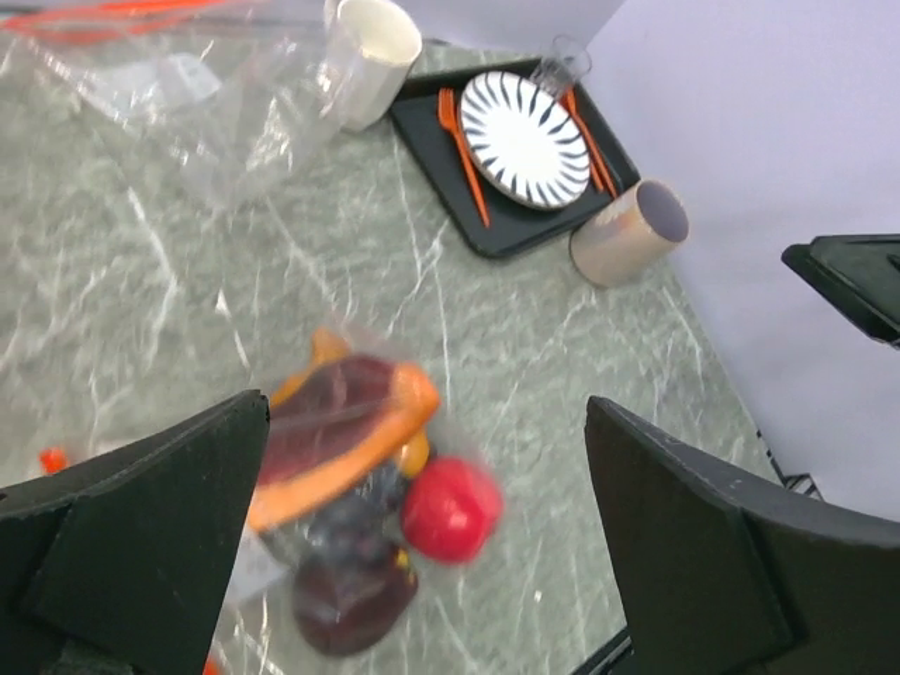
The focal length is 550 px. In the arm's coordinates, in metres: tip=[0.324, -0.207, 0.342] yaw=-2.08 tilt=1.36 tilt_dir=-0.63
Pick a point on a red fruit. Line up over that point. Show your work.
Red fruit: at (452, 512)
Spot straight below the gripper: (237, 529)
Gap right in the image ~ 0.131 m
Gap up in the image ~ 0.011 m
Image right, in the arm's axes = (cos(yaw), sin(yaw)) = (cos(-2.08), sin(-2.08)) = (-0.487, -0.873)
Image up, in the arm's axes = (-sin(yaw), cos(yaw)) = (0.873, -0.487)
Move = gap right * image right + gap up * image up = 0.131 * (-0.487, -0.873) + 0.011 * (0.873, -0.487) = (-0.054, -0.120) m
New position = tip + move = (0.324, -0.207) + (-0.054, -0.120) = (0.270, -0.327) m
Length of the move = sqrt((-0.054)**2 + (-0.120)**2) = 0.132 m
Lined up before the move (within 0.02 m)? 0.132 >= 0.02, so no
